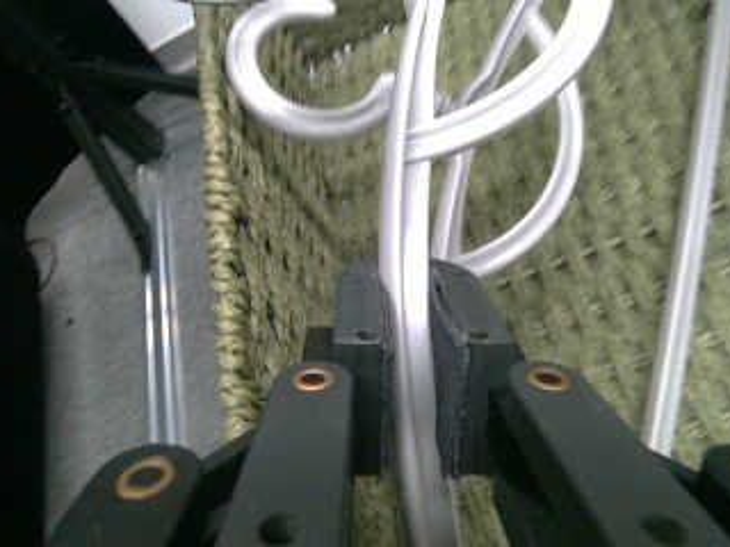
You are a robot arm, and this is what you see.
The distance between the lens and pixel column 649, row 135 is 21.8 cm.
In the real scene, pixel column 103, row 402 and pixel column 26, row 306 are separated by 29.4 cm, point to point.
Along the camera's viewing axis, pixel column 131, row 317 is 107.9 cm out.
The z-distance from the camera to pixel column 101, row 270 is 116.2 cm.
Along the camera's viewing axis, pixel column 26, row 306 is 107.9 cm out.
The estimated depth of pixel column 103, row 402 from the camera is 101.7 cm.
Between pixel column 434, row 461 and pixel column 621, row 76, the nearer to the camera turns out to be pixel column 434, row 461.
